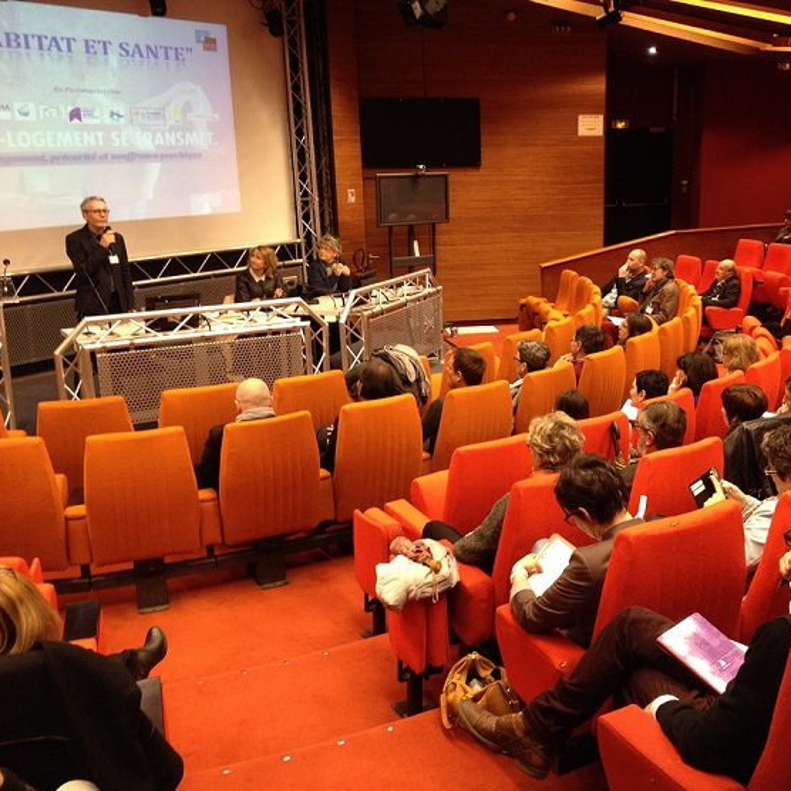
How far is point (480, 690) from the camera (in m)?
2.840
